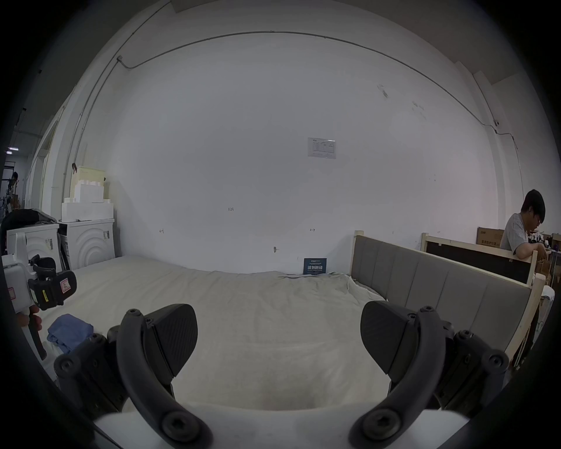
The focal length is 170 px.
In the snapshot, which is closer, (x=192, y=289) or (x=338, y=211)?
(x=192, y=289)

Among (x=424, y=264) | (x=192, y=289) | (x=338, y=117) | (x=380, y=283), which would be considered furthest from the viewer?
(x=338, y=117)

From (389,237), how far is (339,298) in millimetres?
838

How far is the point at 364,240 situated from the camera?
39.01 inches

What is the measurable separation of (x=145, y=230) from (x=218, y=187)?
82.2cm

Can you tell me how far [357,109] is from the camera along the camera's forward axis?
1150 millimetres

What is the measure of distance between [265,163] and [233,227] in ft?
1.730

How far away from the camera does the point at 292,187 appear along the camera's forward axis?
3.911 ft

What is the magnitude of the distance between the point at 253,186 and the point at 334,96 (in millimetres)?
1100

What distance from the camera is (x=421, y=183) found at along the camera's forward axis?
1.205m

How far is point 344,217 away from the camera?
1215mm

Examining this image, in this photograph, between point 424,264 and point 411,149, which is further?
point 411,149

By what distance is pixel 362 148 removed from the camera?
1179 mm

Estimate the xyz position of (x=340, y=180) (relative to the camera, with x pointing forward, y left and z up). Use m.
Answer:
(1.195, -0.459, 0.345)

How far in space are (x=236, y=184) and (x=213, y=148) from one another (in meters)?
0.367

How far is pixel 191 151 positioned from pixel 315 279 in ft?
4.486

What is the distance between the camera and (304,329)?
54.1 cm

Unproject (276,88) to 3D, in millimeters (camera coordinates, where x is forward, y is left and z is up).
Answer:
(1126, 34, 1182)

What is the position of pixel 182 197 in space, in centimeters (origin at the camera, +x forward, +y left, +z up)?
(117.5, 78.6, 21.9)

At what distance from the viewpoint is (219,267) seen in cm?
121.0

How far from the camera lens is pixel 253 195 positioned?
1.189m

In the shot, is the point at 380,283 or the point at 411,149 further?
the point at 411,149

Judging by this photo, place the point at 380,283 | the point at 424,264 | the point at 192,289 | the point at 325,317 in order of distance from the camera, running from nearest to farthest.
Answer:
the point at 424,264
the point at 325,317
the point at 380,283
the point at 192,289
